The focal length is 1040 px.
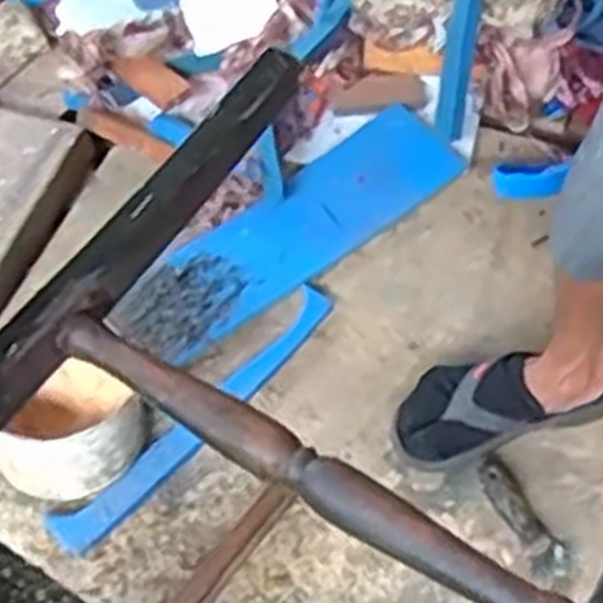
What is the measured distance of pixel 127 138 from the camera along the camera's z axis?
56.60 inches

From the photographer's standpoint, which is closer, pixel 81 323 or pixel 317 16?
pixel 81 323

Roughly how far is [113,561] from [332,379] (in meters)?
0.315

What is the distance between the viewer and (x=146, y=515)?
1.155m

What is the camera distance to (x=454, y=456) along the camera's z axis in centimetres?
117.1

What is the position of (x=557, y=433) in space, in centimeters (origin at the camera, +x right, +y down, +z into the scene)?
(28.9, 14.8, 118.2)

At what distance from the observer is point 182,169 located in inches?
25.09

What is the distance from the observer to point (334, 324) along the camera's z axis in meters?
1.286

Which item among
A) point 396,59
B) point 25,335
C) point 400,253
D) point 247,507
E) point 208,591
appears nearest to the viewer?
point 25,335

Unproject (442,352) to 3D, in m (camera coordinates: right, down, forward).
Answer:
(0.170, 0.061, 1.258)

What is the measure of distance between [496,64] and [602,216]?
75.4cm

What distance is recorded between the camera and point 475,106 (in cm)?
147.4

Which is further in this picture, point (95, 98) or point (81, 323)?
point (95, 98)

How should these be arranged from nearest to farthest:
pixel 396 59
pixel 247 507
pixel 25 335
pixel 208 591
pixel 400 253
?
pixel 25 335 < pixel 208 591 < pixel 247 507 < pixel 400 253 < pixel 396 59

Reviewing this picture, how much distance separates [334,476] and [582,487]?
2.235 feet

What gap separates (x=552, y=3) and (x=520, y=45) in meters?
0.093

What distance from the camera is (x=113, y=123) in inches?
56.82

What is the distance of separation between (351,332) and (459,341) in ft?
0.434

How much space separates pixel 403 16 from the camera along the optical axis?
137.8 centimetres

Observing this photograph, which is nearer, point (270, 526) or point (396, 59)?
point (270, 526)

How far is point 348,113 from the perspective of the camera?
145.7 centimetres

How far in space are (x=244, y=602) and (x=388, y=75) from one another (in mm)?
765

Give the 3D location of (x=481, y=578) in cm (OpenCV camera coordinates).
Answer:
(8.6, 13.2, 50.7)
